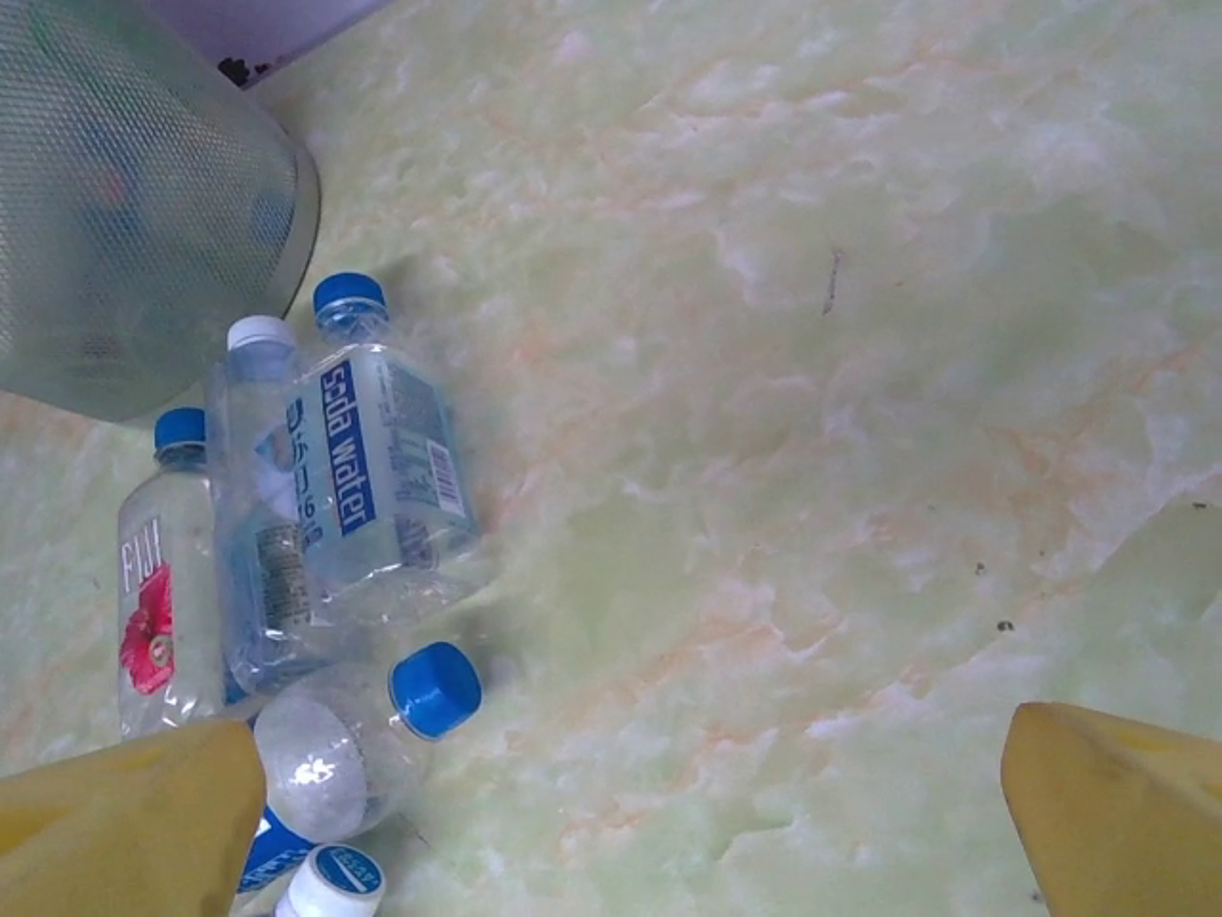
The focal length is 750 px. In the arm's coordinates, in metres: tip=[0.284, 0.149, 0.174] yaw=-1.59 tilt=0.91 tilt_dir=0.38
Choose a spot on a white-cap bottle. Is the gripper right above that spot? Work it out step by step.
White-cap bottle: pixel (337, 883)
Where the gripper would land: (868, 748)
Error right in the picture: about -0.170 m
Error up in the picture: about -0.039 m
Picture right, in the arm's axes = (cos(yaw), sin(yaw)) = (cos(-1.59), sin(-1.59)) = (-0.019, -1.000)
Picture up, in the arm's axes = (-sin(yaw), cos(yaw)) = (1.000, -0.019)
Move = error right * picture right + error up * picture up = -0.170 * (-0.019, -1.000) + (-0.039) * (1.000, -0.019) = (-0.036, 0.171) m
New position = tip + move = (0.284, 0.149) + (-0.036, 0.171) = (0.248, 0.320) m
Length of the move = sqrt((-0.036)^2 + 0.171^2) = 0.175 m
Lined up (within 0.02 m)? 0.175 >= 0.02, so no
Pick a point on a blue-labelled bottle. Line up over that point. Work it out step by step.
Blue-labelled bottle: pixel (384, 501)
Where the gripper would land: (868, 748)
Error right in the picture: about -0.148 m
Error up in the picture: about 0.087 m
Picture right, in the arm's axes = (cos(yaw), sin(yaw)) = (cos(-1.59), sin(-1.59)) = (-0.019, -1.000)
Picture up, in the arm's axes = (-sin(yaw), cos(yaw)) = (1.000, -0.019)
Move = error right * picture right + error up * picture up = -0.148 * (-0.019, -1.000) + 0.087 * (1.000, -0.019) = (0.090, 0.146) m
New position = tip + move = (0.284, 0.149) + (0.090, 0.146) = (0.374, 0.295) m
Length of the move = sqrt(0.090^2 + 0.146^2) = 0.172 m
Already lined up (within 0.02 m)? 0.172 >= 0.02, so no
